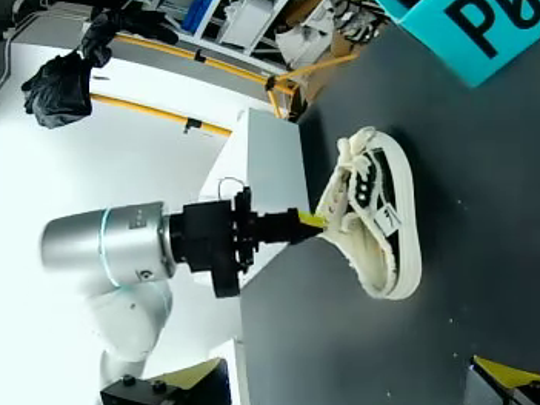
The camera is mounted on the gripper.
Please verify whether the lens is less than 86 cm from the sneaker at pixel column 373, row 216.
yes
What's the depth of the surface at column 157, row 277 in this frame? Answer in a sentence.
I'd say 37.3 cm.
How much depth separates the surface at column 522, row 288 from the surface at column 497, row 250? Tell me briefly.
3.8 cm behind.
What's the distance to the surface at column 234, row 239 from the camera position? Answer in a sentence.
The camera is 37.5 cm from the surface at column 234, row 239.
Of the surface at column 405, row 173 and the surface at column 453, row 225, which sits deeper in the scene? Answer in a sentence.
The surface at column 405, row 173, it's more distant.
